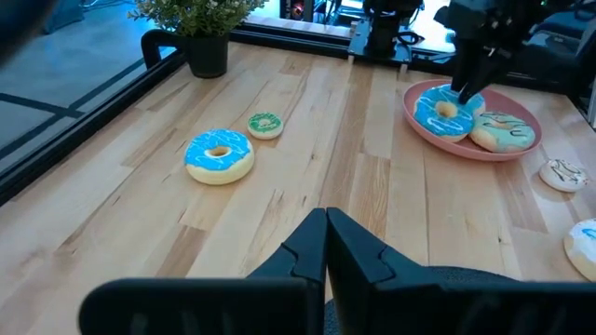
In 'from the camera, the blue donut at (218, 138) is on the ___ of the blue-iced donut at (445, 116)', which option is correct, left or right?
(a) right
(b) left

(b) left

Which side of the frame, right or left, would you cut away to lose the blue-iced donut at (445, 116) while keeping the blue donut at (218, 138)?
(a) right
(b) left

(a) right

